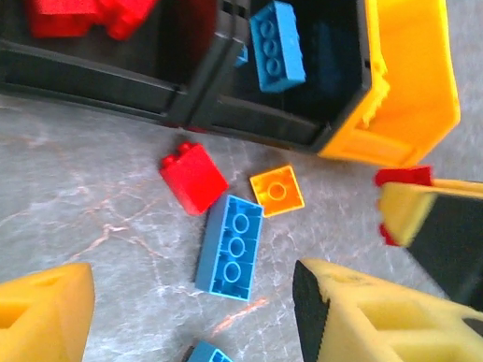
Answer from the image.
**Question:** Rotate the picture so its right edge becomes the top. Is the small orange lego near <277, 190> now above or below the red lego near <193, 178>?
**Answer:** Above.

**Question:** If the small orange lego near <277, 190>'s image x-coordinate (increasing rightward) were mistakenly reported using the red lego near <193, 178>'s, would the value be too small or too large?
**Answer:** Too small.

